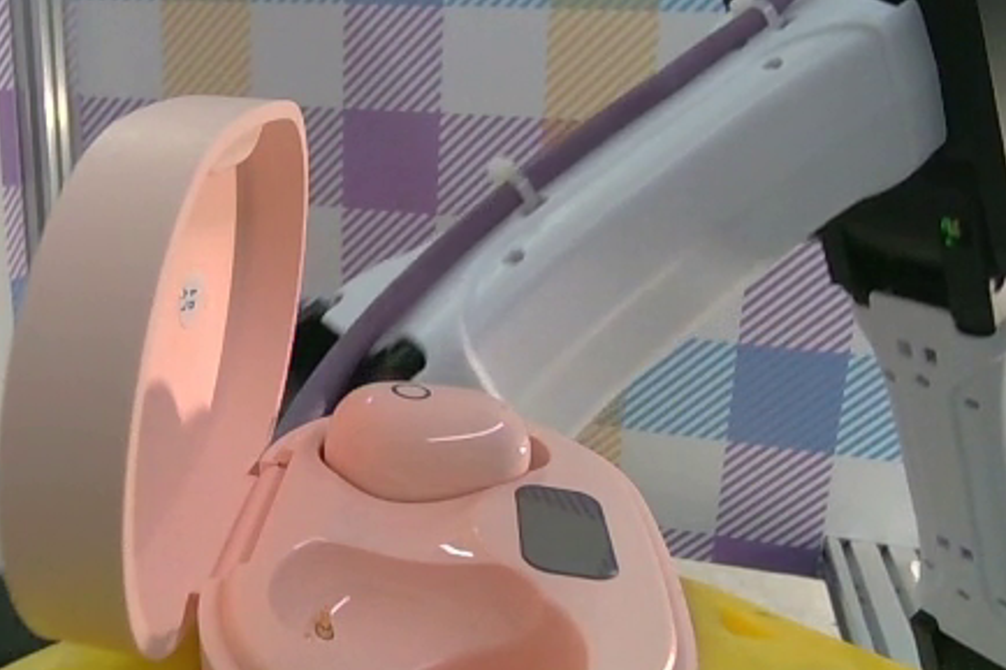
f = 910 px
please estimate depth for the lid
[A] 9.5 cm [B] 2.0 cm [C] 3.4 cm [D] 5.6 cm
D
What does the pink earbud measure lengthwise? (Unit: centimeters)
2.1 cm
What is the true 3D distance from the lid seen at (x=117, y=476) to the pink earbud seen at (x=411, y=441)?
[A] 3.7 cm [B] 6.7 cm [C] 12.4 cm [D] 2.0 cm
A
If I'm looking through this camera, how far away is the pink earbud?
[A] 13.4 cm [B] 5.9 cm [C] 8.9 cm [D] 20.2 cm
C
